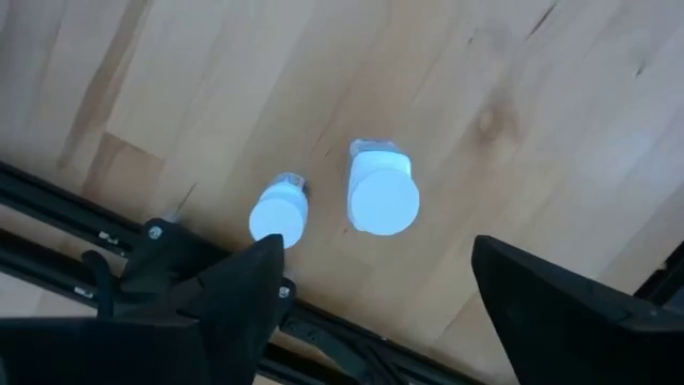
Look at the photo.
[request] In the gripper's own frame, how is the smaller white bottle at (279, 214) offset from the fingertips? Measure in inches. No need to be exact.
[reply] Go 2in left, 1in down and 4in forward.
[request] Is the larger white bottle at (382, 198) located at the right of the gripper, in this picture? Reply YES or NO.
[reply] YES
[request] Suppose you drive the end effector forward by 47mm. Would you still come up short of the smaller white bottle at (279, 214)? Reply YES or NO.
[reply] YES
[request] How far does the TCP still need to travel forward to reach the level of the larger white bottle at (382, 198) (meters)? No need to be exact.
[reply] Looks like 0.08m.
